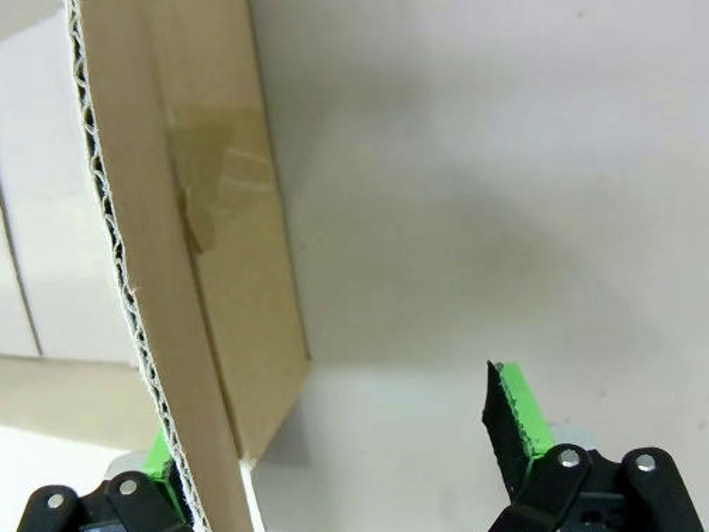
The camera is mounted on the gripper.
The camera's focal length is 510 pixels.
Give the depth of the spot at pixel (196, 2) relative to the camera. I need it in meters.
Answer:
0.190
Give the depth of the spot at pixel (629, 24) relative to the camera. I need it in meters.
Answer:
0.221
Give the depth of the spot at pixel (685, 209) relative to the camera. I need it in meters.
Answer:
0.238
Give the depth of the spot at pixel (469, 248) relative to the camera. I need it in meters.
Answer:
0.270
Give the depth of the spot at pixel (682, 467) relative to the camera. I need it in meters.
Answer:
0.272
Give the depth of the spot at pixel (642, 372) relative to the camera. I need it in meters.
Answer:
0.264
